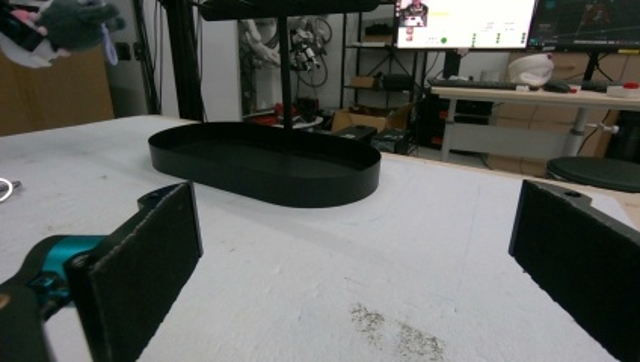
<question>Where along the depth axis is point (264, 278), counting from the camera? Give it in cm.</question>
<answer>Its depth is about 20.8 centimetres.</answer>
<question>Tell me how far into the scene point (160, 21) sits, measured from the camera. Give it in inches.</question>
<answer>Somewhere near 55.3 inches.</answer>
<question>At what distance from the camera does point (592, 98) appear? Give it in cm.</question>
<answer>The camera is 114.7 centimetres from point (592, 98).</answer>
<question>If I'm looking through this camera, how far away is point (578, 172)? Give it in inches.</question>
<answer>38.0 inches.</answer>
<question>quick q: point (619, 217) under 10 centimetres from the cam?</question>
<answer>no</answer>
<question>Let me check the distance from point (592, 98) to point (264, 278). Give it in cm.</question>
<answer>I'd say 141.2 centimetres.</answer>
